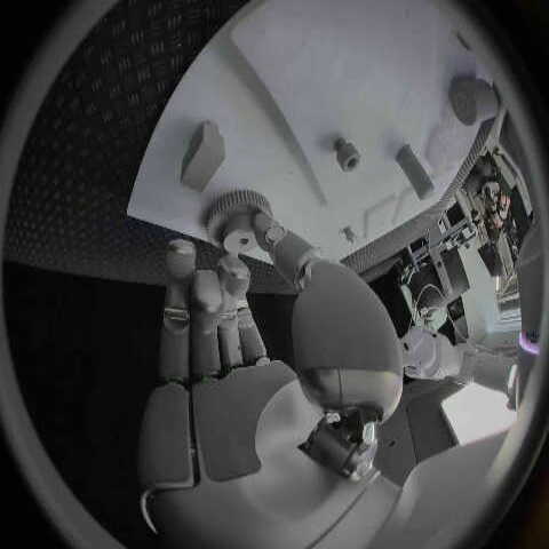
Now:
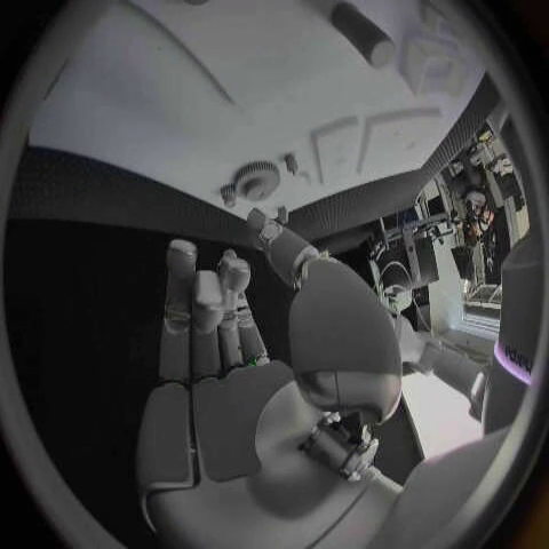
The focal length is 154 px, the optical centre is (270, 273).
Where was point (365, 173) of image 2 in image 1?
[398, 222]
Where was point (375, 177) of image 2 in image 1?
[405, 221]
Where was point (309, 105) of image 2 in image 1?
[367, 196]
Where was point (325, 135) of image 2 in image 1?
[374, 211]
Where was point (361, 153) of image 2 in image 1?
[396, 212]
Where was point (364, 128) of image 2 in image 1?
[399, 197]
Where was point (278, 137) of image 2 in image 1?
[343, 219]
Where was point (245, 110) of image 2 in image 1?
[328, 207]
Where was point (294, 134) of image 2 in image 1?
[353, 214]
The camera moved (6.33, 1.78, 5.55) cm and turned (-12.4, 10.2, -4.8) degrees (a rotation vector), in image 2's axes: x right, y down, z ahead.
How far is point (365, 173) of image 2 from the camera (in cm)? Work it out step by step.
Same point in image 1: (398, 222)
Lens distortion: too large to triangulate
Depth by eye ≈ 22.0 cm
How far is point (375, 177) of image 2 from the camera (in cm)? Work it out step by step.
Same point in image 1: (405, 221)
Lens distortion: too large to triangulate
Depth by eye ≈ 23.8 cm
